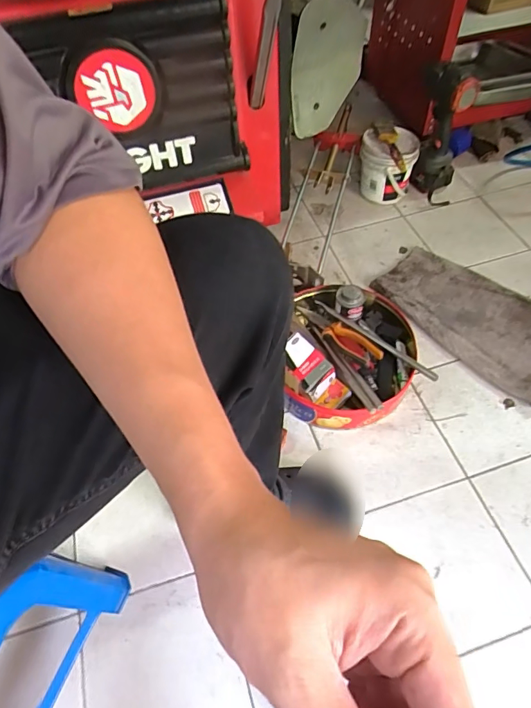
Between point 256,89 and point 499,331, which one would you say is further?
point 499,331

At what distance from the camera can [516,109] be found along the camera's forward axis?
1190 millimetres

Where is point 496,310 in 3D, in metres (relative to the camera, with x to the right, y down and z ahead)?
(0.445, -0.084, 0.882)

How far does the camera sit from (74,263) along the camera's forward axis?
0.757 feet

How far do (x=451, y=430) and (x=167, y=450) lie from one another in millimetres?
670

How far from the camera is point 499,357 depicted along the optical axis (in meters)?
0.82

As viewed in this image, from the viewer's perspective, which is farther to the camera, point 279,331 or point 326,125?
point 326,125

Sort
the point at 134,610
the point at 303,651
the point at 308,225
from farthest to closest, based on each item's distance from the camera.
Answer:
the point at 308,225, the point at 134,610, the point at 303,651

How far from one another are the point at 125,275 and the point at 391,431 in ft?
2.05

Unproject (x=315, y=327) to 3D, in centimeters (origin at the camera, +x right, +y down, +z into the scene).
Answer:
(9.0, -4.8, 83.0)

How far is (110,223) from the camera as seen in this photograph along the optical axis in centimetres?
24.4

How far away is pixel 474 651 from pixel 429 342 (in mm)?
487

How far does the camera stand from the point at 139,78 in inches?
22.82

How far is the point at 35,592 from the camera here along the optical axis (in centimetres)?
47.0

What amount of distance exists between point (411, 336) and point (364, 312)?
0.317 feet

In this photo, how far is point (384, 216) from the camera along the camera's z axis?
1.08 metres

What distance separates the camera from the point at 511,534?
26.11 inches

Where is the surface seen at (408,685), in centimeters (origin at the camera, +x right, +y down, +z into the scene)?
(4.6, 10.7, 14.8)

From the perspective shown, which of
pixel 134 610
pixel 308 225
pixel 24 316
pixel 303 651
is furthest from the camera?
pixel 308 225

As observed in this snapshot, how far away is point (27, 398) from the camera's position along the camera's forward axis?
288 mm

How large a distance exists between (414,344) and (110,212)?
0.69 m

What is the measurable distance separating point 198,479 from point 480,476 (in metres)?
0.65

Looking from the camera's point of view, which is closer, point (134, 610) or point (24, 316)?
point (24, 316)
